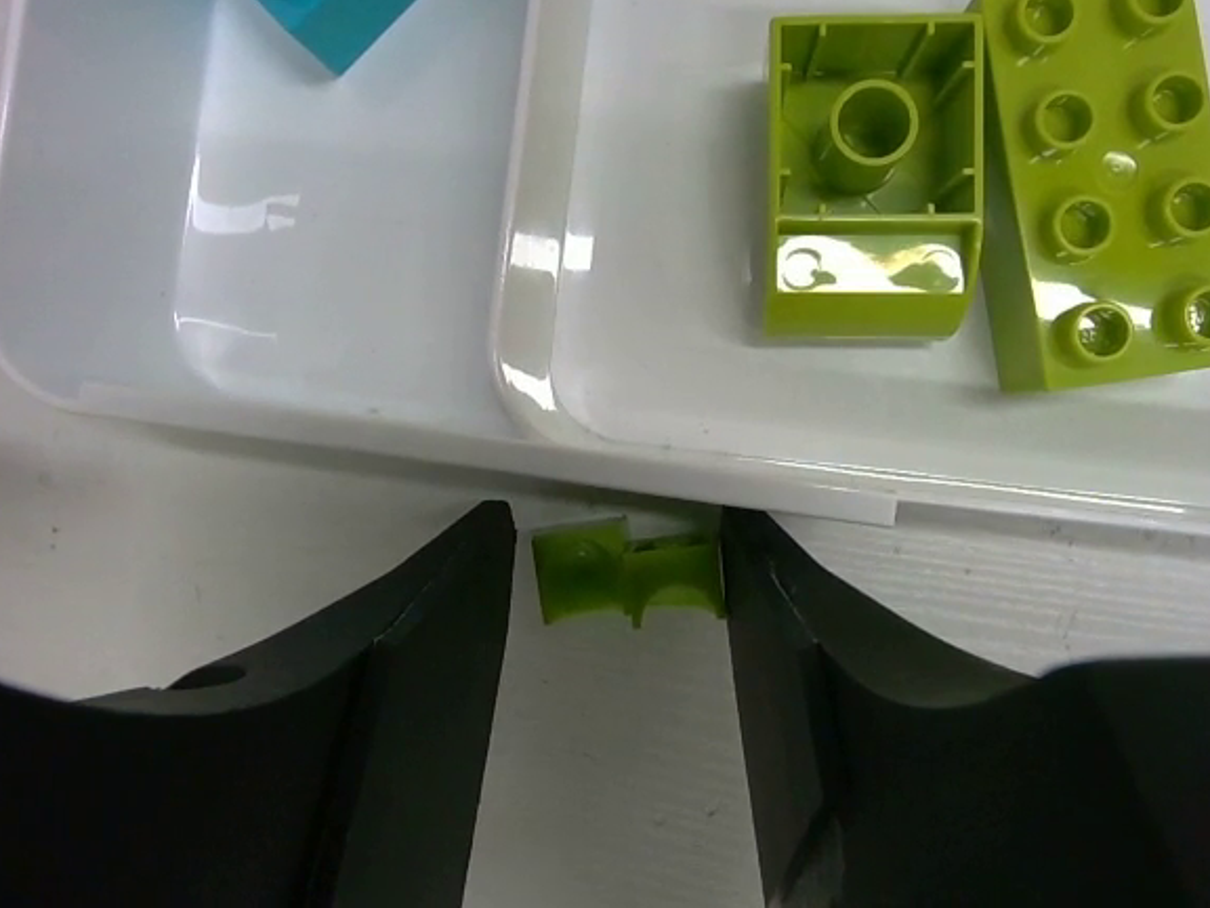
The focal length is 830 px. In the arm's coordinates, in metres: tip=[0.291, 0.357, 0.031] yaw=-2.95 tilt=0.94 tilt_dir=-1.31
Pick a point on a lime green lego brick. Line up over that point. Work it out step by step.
Lime green lego brick: pixel (1110, 267)
Where the gripper would land: (615, 516)
Error right in the image ≈ 0.078 m
Error up in the image ≈ 0.038 m
Image right, in the arm's axes = (cos(yaw), sin(yaw)) = (cos(-2.95), sin(-2.95)) = (-0.982, -0.190)
Image up, in the arm's axes = (-sin(yaw), cos(yaw)) = (0.190, -0.982)
Move = error right · image right + error up · image up = 0.078 · (-0.982, -0.190) + 0.038 · (0.190, -0.982) = (-0.069, -0.052) m
Goal = tip + move = (0.291, 0.357) + (-0.069, -0.052) = (0.222, 0.305) m
Length of the move = √((-0.069)² + (-0.052)²) = 0.086 m
Lined up to begin with (within 0.02 m)? 0.086 ≥ 0.02, so no
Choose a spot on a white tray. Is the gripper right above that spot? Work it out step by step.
White tray: pixel (629, 352)
Where the gripper would land: (615, 516)
Error right in the image ≈ 0.003 m
Error up in the image ≈ 0.030 m
Image right, in the arm's axes = (cos(yaw), sin(yaw)) = (cos(-2.95), sin(-2.95)) = (-0.982, -0.190)
Image up, in the arm's axes = (-sin(yaw), cos(yaw)) = (0.190, -0.982)
Move = error right · image right + error up · image up = 0.003 · (-0.982, -0.190) + 0.030 · (0.190, -0.982) = (0.003, -0.030) m
Goal = tip + move = (0.291, 0.357) + (0.003, -0.030) = (0.294, 0.327) m
Length of the move = √(0.003² + (-0.030)²) = 0.030 m
Lined up (within 0.02 m)? 0.030 ≥ 0.02, so no
